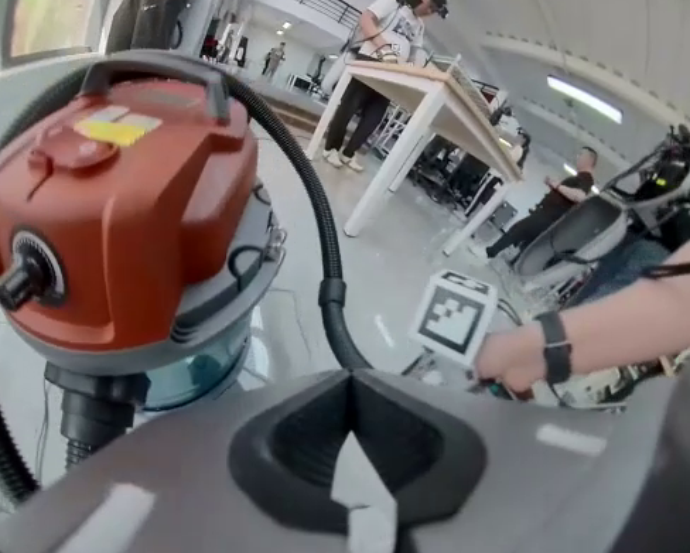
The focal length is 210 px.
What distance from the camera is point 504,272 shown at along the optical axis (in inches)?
86.11

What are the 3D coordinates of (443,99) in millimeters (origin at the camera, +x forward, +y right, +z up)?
(563, 342, 606)

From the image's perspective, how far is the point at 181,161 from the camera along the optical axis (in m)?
0.10

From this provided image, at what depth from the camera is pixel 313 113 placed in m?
2.12

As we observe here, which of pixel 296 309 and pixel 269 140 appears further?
pixel 269 140

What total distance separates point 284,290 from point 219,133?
503 mm

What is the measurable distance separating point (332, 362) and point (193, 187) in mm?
501

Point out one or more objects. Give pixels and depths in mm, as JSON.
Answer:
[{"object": "table", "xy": [431, 99], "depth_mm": 567}]

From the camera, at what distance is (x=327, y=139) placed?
1.54 metres

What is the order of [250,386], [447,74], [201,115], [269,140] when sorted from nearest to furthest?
[201,115] → [250,386] → [447,74] → [269,140]

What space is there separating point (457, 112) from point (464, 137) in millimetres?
392

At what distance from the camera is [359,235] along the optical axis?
1027 mm

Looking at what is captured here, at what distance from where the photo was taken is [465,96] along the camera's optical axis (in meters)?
0.55

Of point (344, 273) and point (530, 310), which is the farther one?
point (530, 310)

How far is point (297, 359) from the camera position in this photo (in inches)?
19.38

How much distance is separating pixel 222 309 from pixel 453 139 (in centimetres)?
160.1

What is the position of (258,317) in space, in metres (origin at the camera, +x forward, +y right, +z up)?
(0.514, -0.218, -0.105)

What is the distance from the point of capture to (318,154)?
5.341 feet
